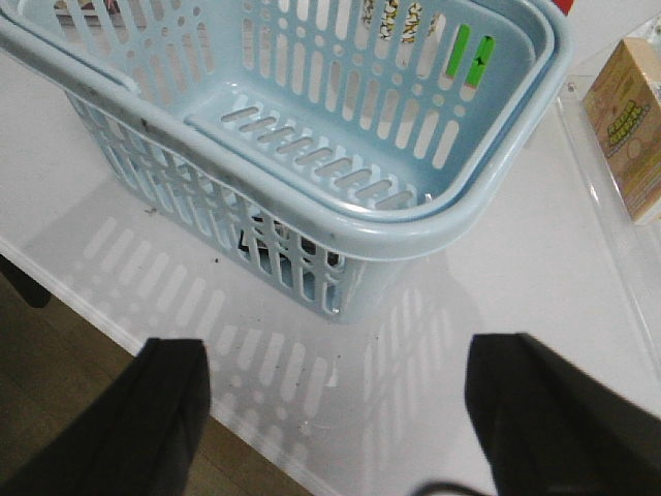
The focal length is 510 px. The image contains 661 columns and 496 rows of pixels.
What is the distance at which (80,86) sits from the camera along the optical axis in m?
0.263

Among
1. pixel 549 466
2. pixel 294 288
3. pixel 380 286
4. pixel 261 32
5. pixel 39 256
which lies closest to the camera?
pixel 549 466

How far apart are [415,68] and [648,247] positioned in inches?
10.40

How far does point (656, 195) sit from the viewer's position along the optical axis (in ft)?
1.401

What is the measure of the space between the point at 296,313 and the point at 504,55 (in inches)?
9.30

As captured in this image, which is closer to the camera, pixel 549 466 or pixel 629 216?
pixel 549 466

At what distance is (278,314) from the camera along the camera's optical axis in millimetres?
395

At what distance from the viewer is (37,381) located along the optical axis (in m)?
1.133

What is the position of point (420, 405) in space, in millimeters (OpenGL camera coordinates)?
(67, -122, -367)

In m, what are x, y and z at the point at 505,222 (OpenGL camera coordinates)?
(0.160, 0.012, -0.459)

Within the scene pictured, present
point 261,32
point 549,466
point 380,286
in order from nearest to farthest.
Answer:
point 549,466, point 380,286, point 261,32

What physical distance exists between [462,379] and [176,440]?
1.079ft

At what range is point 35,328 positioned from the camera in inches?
47.12

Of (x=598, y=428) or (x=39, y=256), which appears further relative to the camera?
(x=39, y=256)

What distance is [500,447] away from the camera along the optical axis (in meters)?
0.089

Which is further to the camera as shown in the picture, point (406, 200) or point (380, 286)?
point (406, 200)

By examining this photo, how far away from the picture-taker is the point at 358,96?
1.455ft

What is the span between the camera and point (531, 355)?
98mm

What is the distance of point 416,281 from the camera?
16.54 inches

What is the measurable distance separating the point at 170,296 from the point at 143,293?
2.1 cm

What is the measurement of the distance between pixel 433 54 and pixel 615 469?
0.361 meters

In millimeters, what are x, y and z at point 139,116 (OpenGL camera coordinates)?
(-91, 58, -247)

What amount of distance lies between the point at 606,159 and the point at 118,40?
44.4 centimetres
